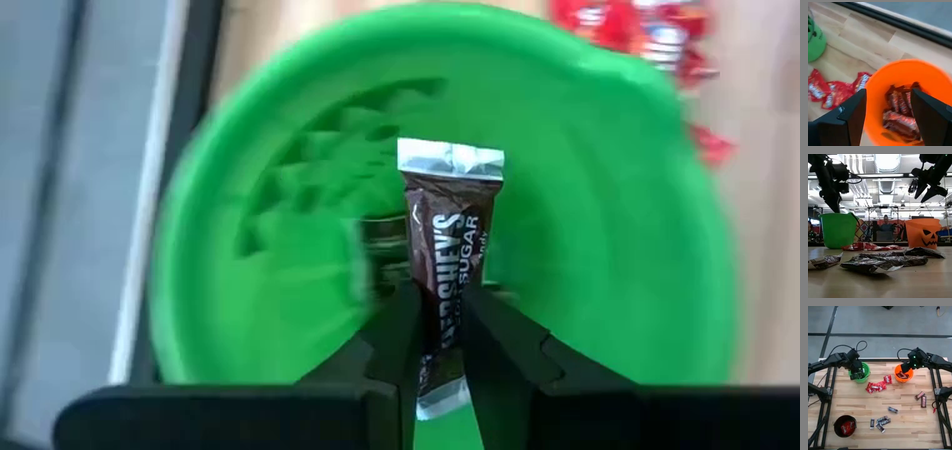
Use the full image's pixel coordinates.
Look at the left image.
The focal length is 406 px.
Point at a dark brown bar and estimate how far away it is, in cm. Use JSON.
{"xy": [448, 269], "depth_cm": 10.4}
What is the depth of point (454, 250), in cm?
10.6
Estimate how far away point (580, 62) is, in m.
0.109
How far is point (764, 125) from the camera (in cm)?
22.3
